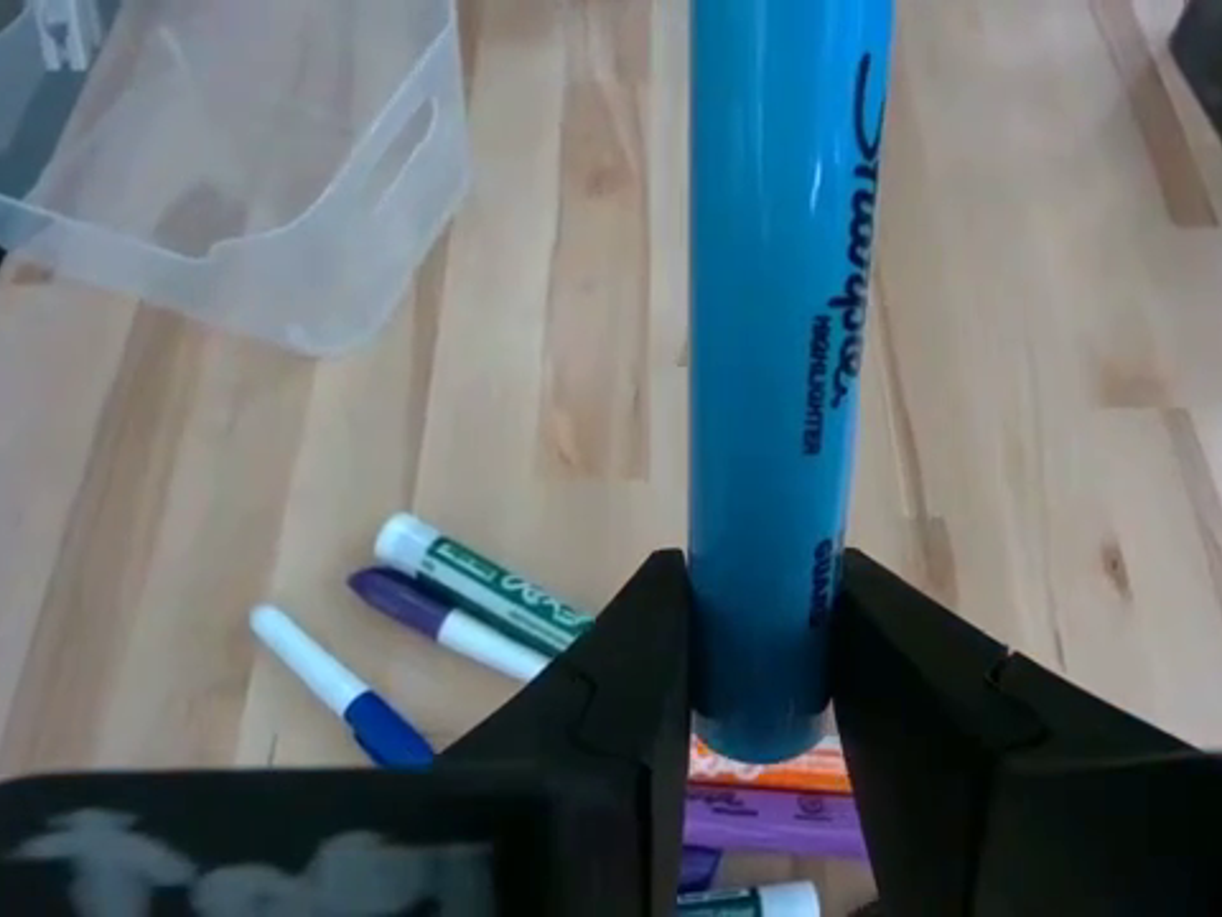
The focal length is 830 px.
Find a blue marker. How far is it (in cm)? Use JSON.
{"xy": [790, 54], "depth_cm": 6.6}
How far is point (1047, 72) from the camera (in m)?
0.423
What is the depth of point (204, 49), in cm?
40.8
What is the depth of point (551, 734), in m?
0.061
